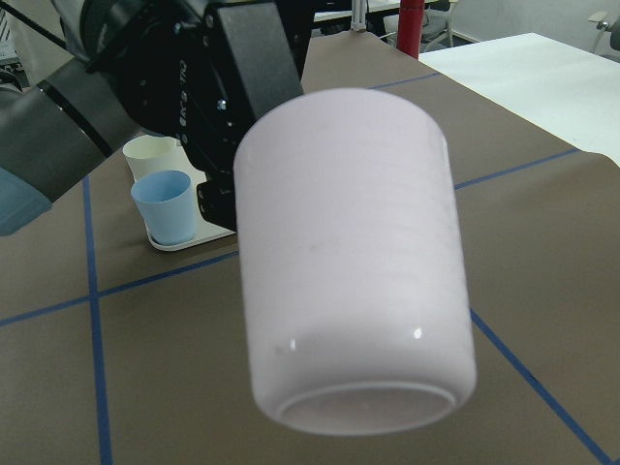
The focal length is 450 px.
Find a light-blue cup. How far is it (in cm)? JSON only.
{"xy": [162, 194], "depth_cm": 62.5}
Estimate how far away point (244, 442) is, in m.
0.408
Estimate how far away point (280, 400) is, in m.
0.133
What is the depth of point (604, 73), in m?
1.292
